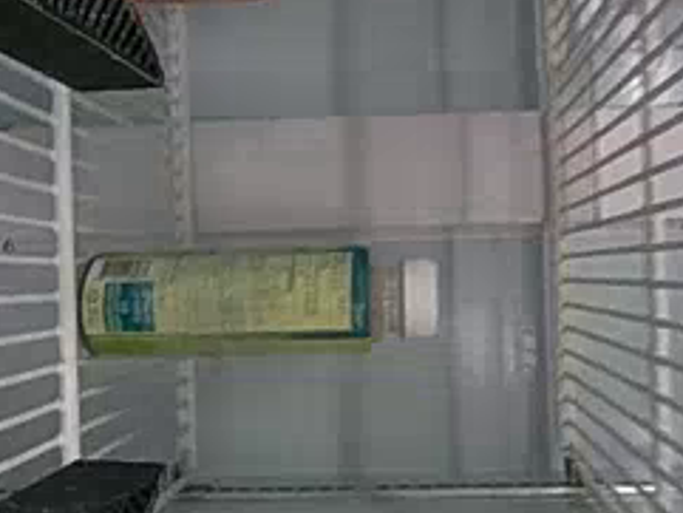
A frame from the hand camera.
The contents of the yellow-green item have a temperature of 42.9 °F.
Query: Check which of the point at x=63, y=188 and the point at x=298, y=131 is farther from the camera.
Result: point at x=298, y=131
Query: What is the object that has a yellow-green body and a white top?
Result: A bottle
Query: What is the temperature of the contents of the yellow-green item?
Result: The temperature of the contents is 42.9 °F.
Query: Tell me how far into the scene the green bottle seen at x=236, y=301 sits, measured from the camera. [mm] A rough figure will do. Number only.
Result: 301
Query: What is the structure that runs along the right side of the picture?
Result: It is a wire rack.
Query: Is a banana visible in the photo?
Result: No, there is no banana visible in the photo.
